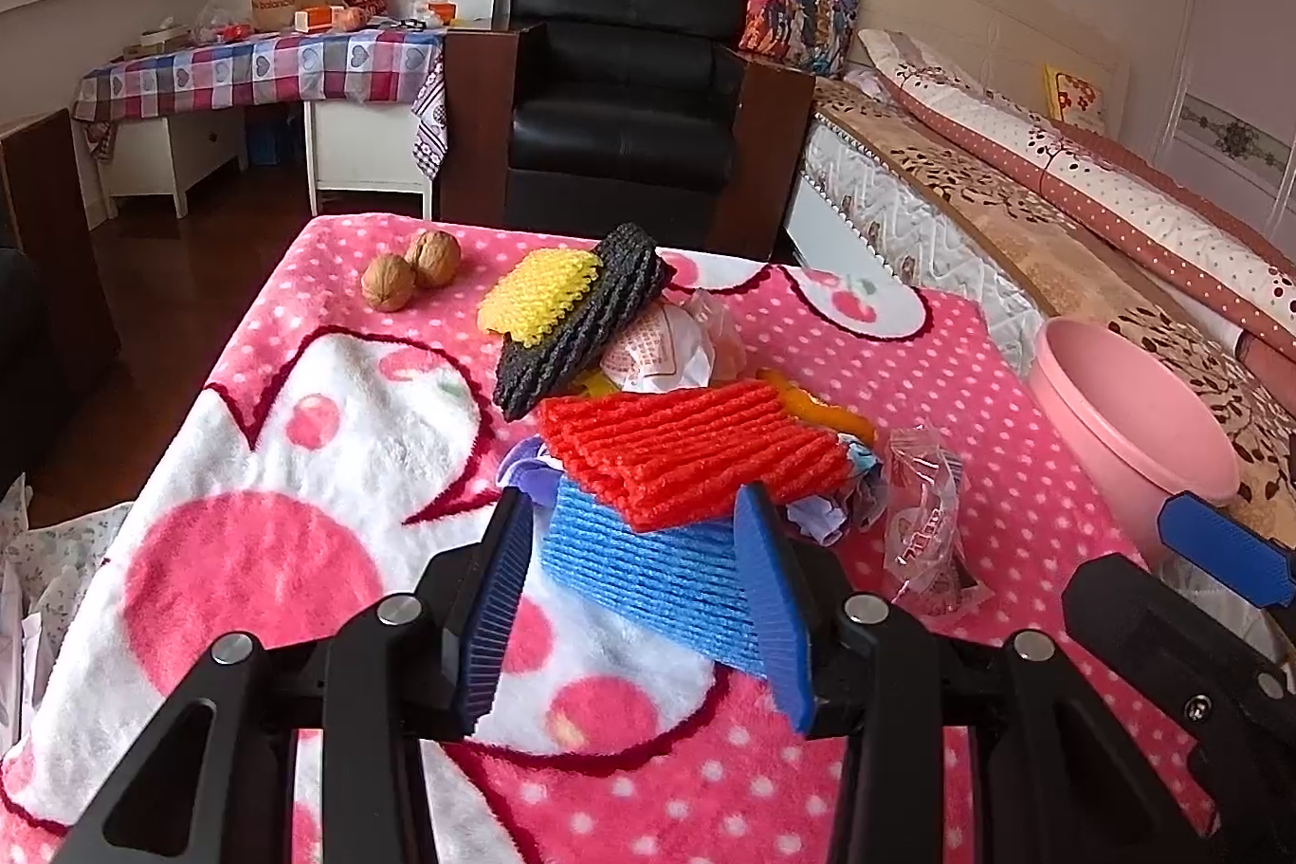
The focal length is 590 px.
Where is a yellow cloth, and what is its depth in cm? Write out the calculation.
Location: (538, 291)
Edges: (498, 332), (580, 250)
Apparent span = sqrt((580 - 498)**2 + (332 - 250)**2) = 116 px
True span ~ 5.6 cm
Distance = focal length * true span / apparent span = 590 * 5.6 / 116 = 28.5 cm
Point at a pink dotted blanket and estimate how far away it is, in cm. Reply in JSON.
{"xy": [632, 800], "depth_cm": 13.6}
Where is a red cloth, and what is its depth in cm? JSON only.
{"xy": [669, 458], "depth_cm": 15.8}
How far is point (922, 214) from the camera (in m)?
0.884
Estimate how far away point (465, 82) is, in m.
1.247
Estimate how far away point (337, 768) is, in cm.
4.6
